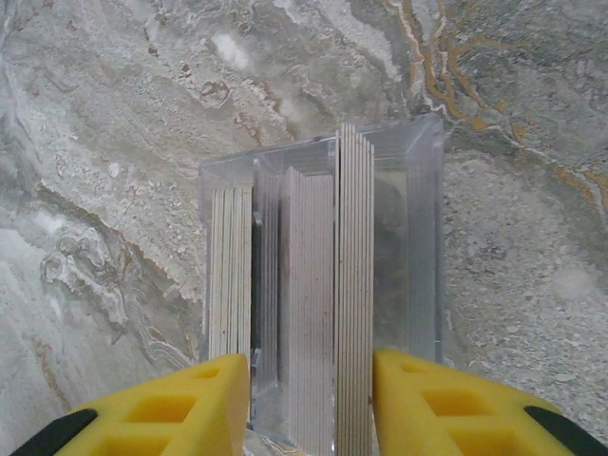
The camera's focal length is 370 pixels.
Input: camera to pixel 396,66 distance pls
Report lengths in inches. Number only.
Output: 6.6
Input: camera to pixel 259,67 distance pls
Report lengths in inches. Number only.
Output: 7.9
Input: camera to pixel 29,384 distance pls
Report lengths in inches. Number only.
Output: 11.2
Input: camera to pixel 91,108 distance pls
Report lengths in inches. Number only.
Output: 10.4
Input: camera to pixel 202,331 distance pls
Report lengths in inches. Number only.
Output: 8.3
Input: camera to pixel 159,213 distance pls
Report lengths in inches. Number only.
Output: 9.1
